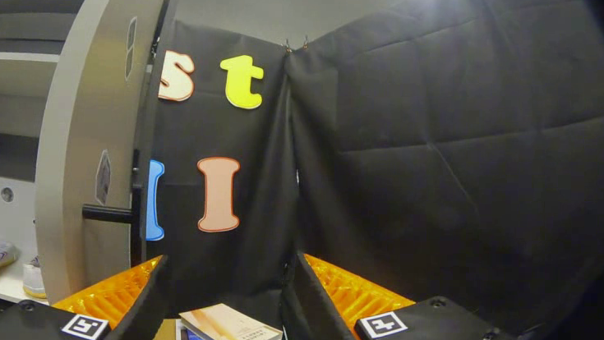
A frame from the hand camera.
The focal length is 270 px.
The estimated depth of pixel (x=244, y=276) from the camera is 1017 mm.
The distance between the lens and pixel (x=169, y=81) is 793 mm.
Pixel (x=66, y=79) sits 86 mm from the camera.
The range from the camera to pixel (x=373, y=220) is 784 mm.
Seen from the camera, of pixel (x=151, y=70) and pixel (x=391, y=62) the further one is pixel (x=391, y=62).
Pixel (x=424, y=176) appears at a camera distance of 658 mm.
The straight-line distance between pixel (x=169, y=81) and pixel (x=424, y=176) is 887 mm.
